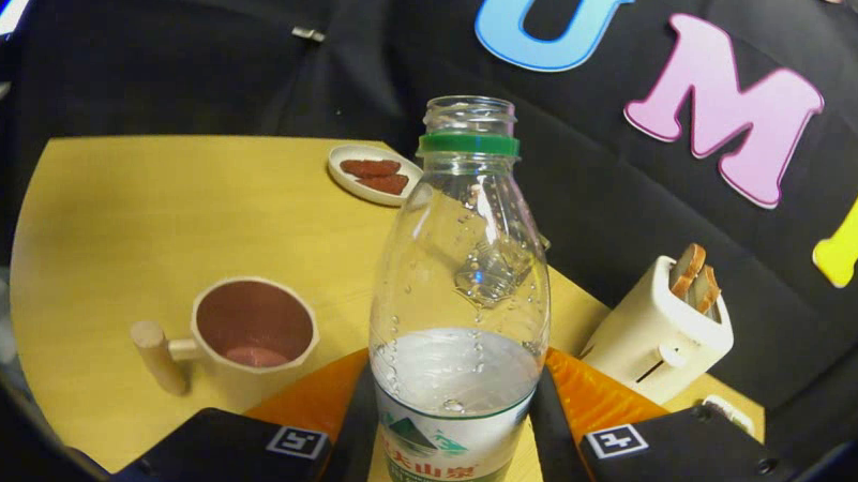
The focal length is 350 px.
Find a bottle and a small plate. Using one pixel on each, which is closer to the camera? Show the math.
Bottle: pixel (462, 287), depth ≈ 9.6 cm
Small plate: pixel (351, 151), depth ≈ 69.5 cm
Comparison: 9.6 < 69.5
Answer: bottle
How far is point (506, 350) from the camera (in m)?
0.096
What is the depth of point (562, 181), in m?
0.641
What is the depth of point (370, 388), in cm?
10.4
